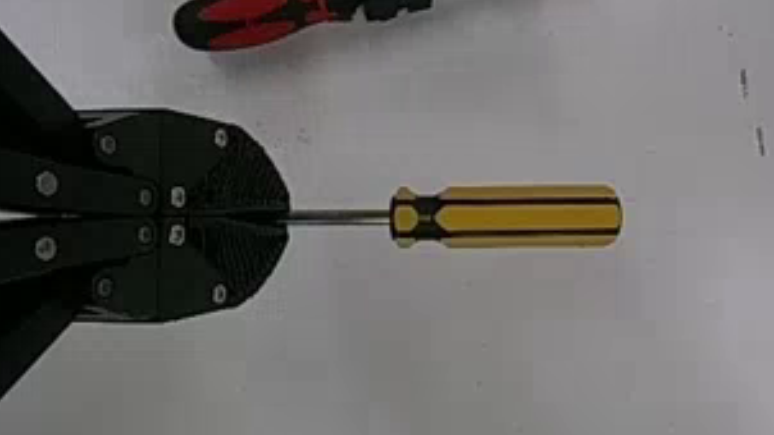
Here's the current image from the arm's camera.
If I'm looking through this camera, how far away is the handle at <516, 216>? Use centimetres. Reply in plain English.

Roughly 19.2cm from the viewpoint.

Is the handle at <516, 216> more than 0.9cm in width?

yes

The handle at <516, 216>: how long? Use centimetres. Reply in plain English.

Estimated 8.1cm.

